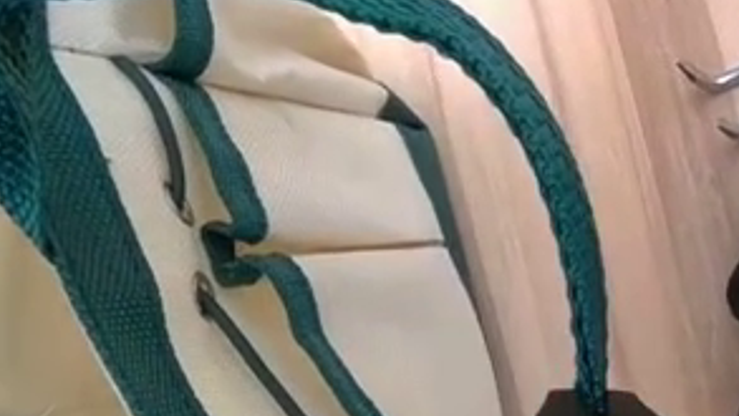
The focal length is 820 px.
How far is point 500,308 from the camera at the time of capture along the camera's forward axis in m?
0.256

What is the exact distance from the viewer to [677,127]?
23.3 cm

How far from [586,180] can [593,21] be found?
0.160 feet

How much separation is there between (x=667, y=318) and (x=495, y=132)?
80 mm

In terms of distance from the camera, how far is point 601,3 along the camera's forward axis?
249mm

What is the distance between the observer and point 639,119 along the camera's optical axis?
0.784 ft

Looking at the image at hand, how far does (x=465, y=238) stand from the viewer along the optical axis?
10.41 inches

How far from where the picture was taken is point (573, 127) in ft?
0.820

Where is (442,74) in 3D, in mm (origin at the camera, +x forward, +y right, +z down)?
(273, 25, -43)

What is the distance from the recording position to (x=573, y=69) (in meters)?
0.252

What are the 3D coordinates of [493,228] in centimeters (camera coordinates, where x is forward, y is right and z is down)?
(26.0, 4.0, 0.6)

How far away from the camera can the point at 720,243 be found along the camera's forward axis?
223 mm

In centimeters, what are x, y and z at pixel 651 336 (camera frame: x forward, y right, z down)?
(23.0, 8.3, 3.8)

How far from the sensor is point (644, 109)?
239 millimetres
